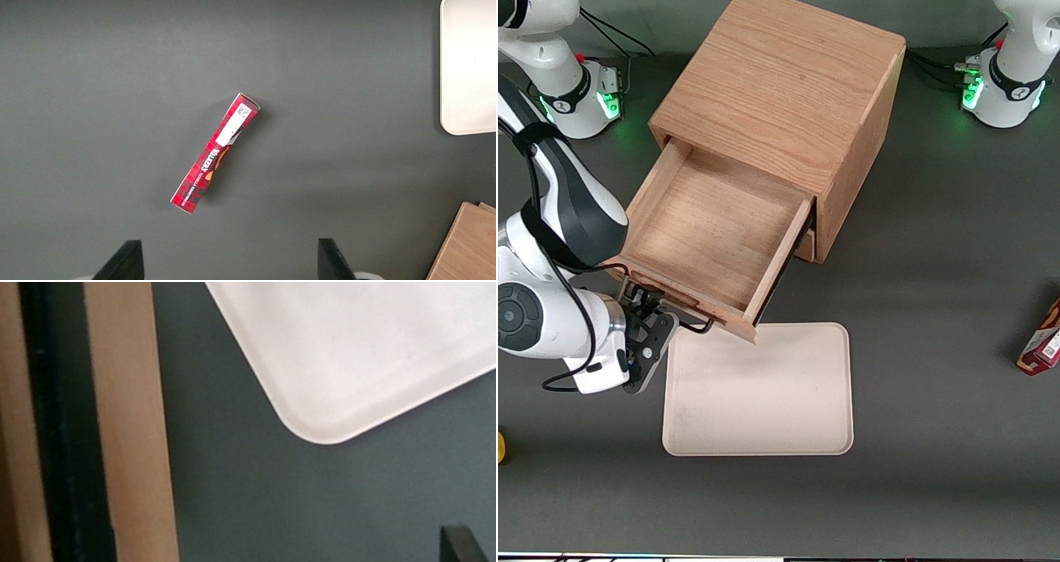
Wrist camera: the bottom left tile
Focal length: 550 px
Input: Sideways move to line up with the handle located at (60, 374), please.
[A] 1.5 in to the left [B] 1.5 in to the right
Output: A
